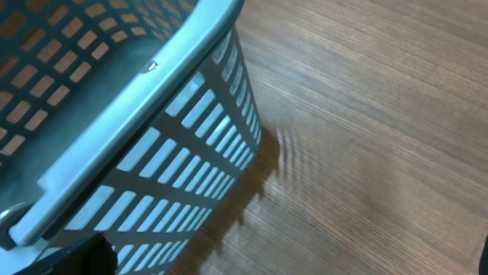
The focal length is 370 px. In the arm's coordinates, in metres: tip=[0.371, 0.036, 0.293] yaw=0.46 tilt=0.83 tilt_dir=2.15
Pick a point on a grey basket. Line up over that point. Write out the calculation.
Grey basket: pixel (97, 128)
Where the gripper would land: (330, 262)
Gap right in the picture ≈ -0.080 m
Gap up in the picture ≈ 0.045 m
Picture right, in the arm's axes = (cos(yaw), sin(yaw)) = (cos(0.46), sin(0.46)) = (0.896, 0.444)
Picture up, in the arm's axes = (-sin(yaw), cos(yaw)) = (-0.444, 0.896)
Move = gap right × picture right + gap up × picture up = -0.080 × (0.896, 0.444) + 0.045 × (-0.444, 0.896) = (-0.092, 0.005) m
Goal = tip + move = (0.371, 0.036) + (-0.092, 0.005) = (0.279, 0.041) m
Distance to move = √((-0.092)² + 0.005²) = 0.092 m
Already lined up (within 0.02 m)? 0.092 ≥ 0.02, so no
